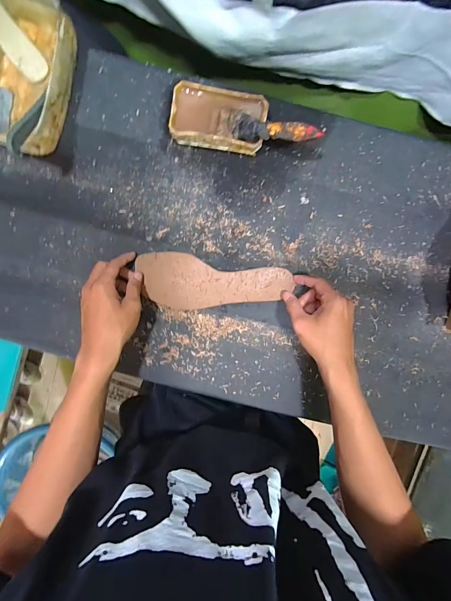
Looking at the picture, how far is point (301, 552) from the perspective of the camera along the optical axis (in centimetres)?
22.9

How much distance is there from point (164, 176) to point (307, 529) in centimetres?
47.3

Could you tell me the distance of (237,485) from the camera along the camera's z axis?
0.291 m

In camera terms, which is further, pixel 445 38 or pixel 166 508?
pixel 445 38

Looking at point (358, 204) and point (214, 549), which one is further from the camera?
point (358, 204)

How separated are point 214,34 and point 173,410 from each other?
0.638 metres

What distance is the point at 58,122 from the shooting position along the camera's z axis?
0.406m

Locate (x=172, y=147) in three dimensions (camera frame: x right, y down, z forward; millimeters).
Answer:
(-78, -226, 445)

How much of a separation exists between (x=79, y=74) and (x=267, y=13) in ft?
0.982

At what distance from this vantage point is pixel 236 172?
0.456 meters

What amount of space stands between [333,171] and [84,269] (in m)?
0.408

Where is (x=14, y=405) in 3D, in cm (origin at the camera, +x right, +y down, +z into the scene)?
(-81.2, 40.3, 115.9)

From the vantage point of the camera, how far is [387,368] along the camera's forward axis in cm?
49.9

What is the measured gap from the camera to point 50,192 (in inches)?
19.05

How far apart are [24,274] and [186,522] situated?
17.11 inches

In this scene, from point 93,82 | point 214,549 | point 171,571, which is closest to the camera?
point 171,571

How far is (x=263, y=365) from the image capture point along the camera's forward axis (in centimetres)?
49.6

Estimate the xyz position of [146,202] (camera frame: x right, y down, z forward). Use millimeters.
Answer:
(-127, -156, 482)

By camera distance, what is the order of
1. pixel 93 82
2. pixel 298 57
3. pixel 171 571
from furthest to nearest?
pixel 298 57, pixel 93 82, pixel 171 571

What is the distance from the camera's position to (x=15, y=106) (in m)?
0.429

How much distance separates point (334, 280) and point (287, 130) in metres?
0.235

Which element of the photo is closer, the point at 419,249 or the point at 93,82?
the point at 93,82

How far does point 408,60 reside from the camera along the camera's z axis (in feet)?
1.866
